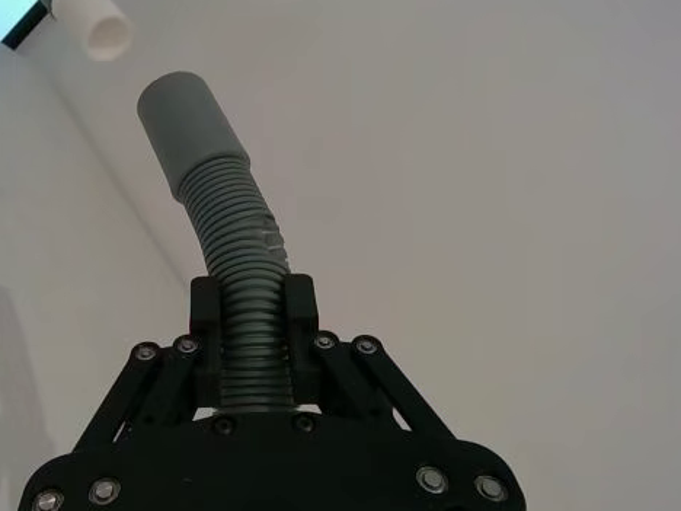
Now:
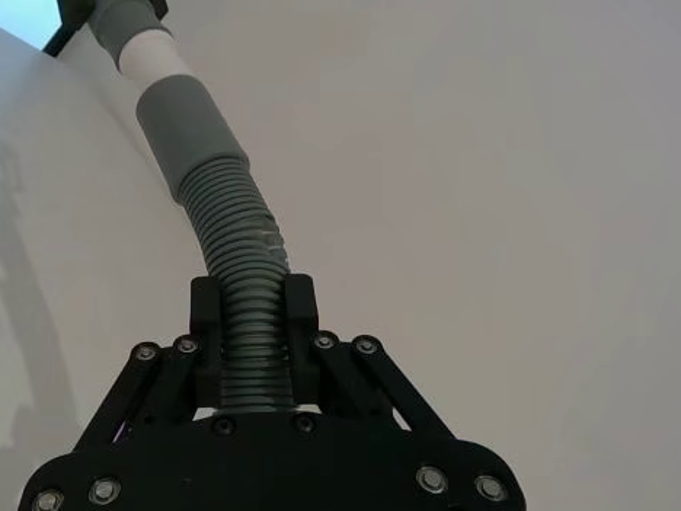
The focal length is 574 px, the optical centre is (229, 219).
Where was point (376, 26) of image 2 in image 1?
[334, 40]
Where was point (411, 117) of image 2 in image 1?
[363, 128]
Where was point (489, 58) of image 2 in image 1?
[439, 77]
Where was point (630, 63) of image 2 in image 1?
[566, 89]
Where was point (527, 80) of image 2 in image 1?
[473, 100]
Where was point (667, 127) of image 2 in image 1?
[596, 150]
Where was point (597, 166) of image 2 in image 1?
[533, 183]
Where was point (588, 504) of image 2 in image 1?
hidden
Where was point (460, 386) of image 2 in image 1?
hidden
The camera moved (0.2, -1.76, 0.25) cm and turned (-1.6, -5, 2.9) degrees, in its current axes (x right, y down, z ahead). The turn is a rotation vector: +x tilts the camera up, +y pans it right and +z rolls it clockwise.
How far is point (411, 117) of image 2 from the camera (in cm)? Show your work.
Match in image 1: (363, 128)
Lens distortion: small
With the camera's turn undone = (363, 128) rotated by (1.6, 5, -2.9) degrees = (412, 101)
Parallax in y = 101 - 117 = -16 px
Pixels from centre = 101 - 219 = -118 px
Depth = (focal length · move down - pixels from centre · move ahead) / parallax = (574 · (-1.76) - (-118) · 0.25) / (-16) = (-1010.24 - (-29.5)) / (-16) = -980.74 / (-16) = 61.3 cm
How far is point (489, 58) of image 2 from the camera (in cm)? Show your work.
Match in image 1: (439, 77)
Lens distortion: small
With the camera's turn undone = (439, 77) rotated by (1.6, 5, -2.9) degrees = (491, 42)
Parallax in y = 42 - 58 = -16 px
Pixels from centre = 42 - 219 = -177 px
Depth = (focal length · move down - pixels from centre · move ahead) / parallax = (574 · (-1.76) - (-177) · 0.25) / (-16) = (-1010.24 - (-44.25)) / (-16) = -965.99 / (-16) = 60.4 cm
